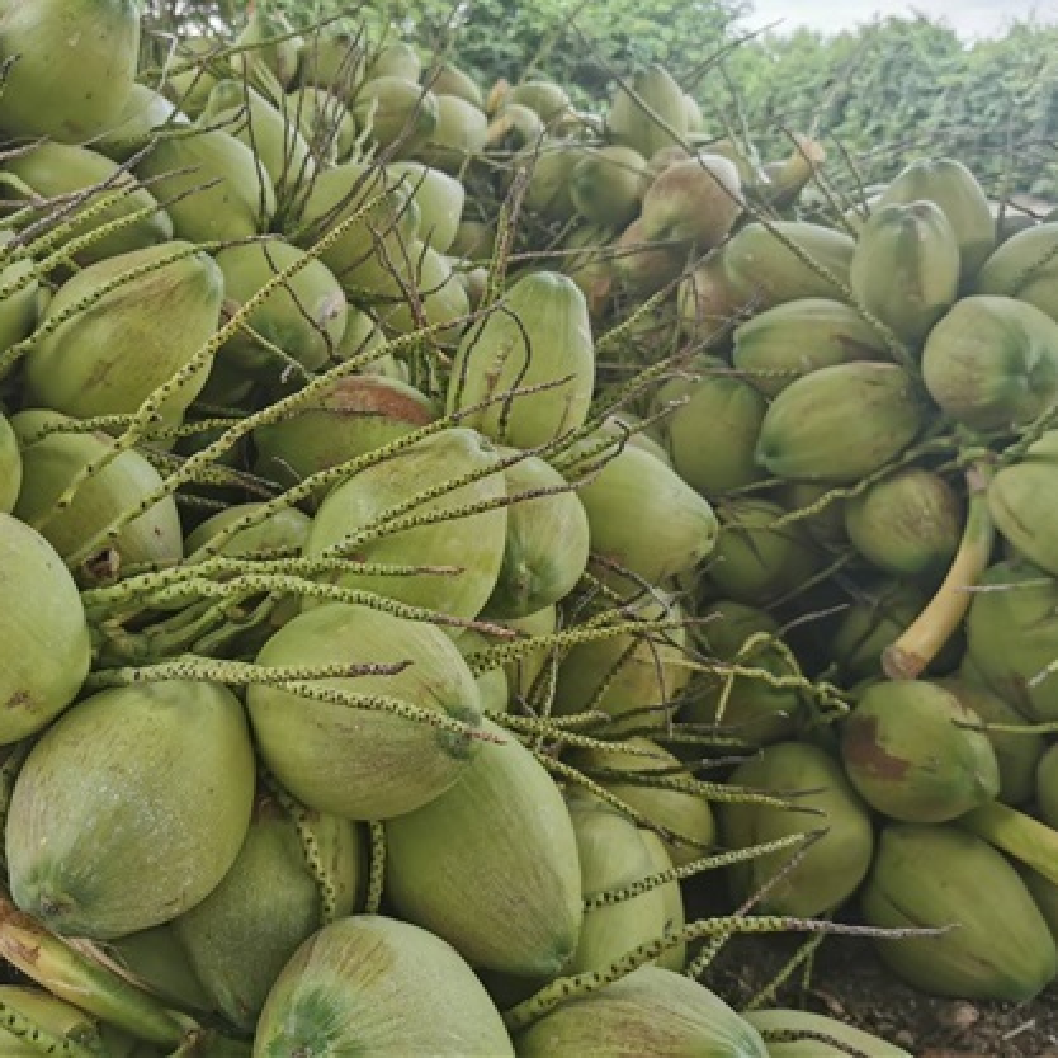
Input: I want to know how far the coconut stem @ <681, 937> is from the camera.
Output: 134 centimetres
